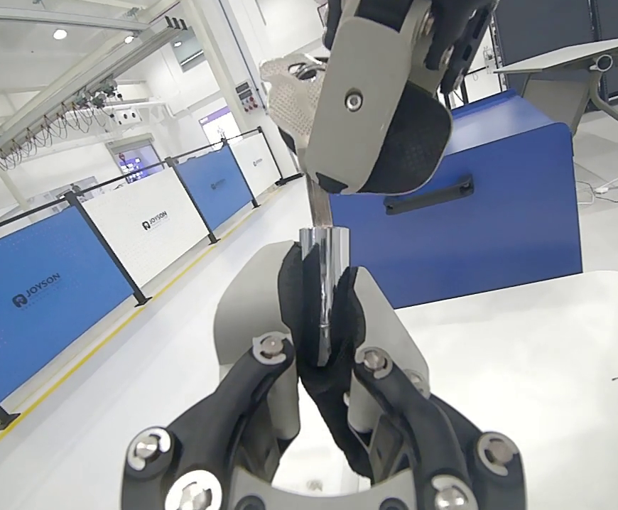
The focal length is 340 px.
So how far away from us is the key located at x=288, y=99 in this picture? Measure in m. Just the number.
0.12
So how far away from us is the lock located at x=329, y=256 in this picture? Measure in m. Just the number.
0.12
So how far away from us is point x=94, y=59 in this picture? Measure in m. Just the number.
5.33
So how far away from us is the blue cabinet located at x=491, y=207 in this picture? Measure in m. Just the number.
0.52
